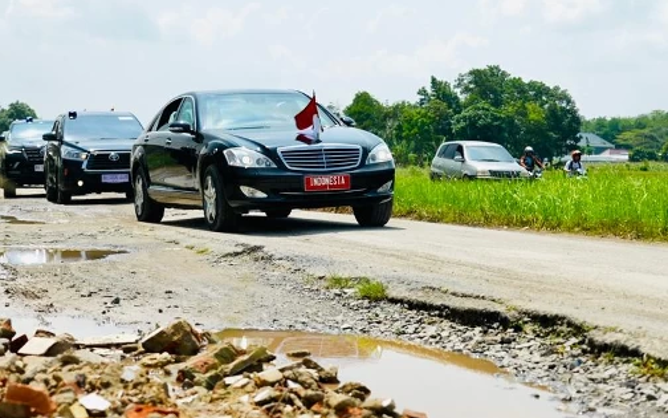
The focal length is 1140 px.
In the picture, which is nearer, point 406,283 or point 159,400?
point 159,400

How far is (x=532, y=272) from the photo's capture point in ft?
28.4

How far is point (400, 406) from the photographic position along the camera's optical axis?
4796 mm

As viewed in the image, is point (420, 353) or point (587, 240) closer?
point (420, 353)

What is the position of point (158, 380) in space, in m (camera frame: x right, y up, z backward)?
(-0.77, -0.75, -5.00)

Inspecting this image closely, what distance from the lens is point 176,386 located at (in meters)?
5.01

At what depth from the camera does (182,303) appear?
780 centimetres

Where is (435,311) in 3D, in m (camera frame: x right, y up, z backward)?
(0.64, -0.64, -7.18)

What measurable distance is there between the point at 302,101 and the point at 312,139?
54.8 inches

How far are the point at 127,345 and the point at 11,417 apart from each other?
5.51ft

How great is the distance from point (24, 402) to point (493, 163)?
25567mm

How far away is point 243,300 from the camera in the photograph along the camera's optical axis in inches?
310

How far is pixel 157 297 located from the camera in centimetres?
802

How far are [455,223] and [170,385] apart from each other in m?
11.8

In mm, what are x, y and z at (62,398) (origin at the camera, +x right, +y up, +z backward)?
(-1053, -737, -4443)

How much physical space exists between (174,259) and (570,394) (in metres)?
5.93

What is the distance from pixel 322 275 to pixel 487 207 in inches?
344

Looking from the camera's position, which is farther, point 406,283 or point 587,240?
point 587,240

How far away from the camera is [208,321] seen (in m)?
7.05

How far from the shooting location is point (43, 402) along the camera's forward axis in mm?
4279

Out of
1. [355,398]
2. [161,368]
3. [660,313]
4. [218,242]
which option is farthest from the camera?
[218,242]

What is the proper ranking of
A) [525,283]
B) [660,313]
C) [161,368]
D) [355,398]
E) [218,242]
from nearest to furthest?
[355,398] < [161,368] < [660,313] < [525,283] < [218,242]

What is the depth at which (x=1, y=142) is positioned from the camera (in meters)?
17.2
